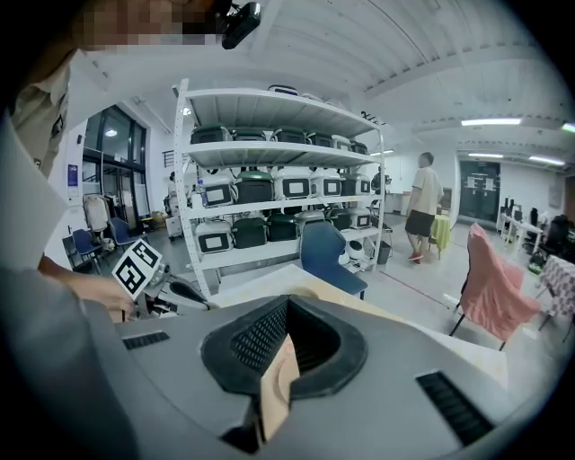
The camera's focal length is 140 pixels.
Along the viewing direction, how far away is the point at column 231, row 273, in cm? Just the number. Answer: 165.3
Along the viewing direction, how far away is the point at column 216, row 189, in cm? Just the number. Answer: 96.4
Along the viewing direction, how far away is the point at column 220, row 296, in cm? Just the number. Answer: 41.6
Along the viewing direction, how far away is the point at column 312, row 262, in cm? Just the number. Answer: 111.9
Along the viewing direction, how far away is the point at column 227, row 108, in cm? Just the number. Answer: 85.5
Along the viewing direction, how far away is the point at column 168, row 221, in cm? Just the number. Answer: 250.0
